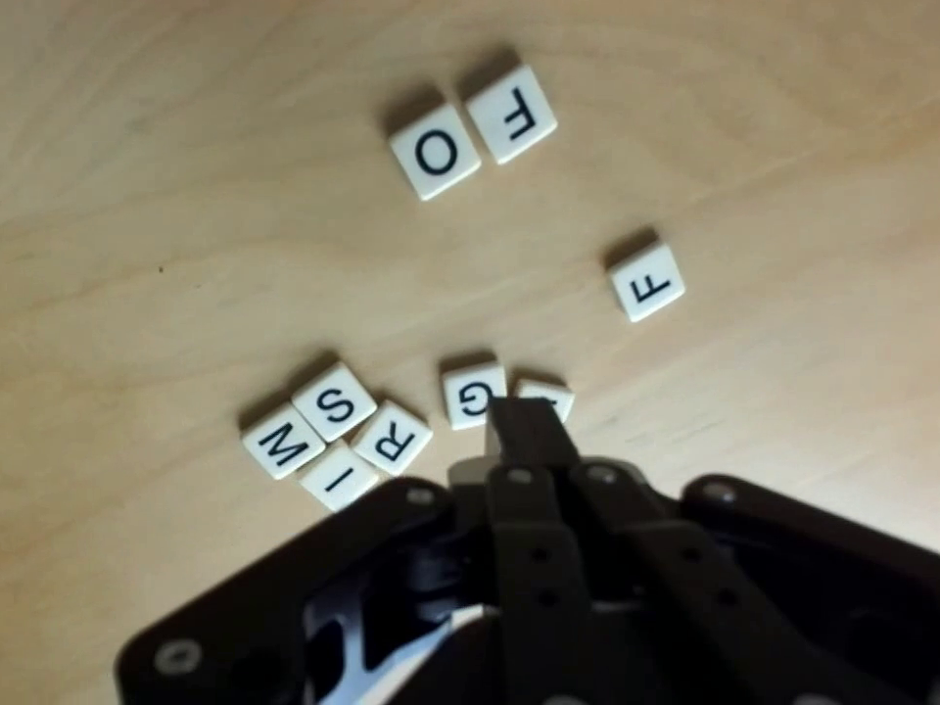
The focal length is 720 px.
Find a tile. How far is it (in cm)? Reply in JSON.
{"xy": [431, 145], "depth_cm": 18.6}
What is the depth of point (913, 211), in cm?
22.3
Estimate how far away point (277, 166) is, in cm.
18.3
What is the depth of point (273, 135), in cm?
18.0
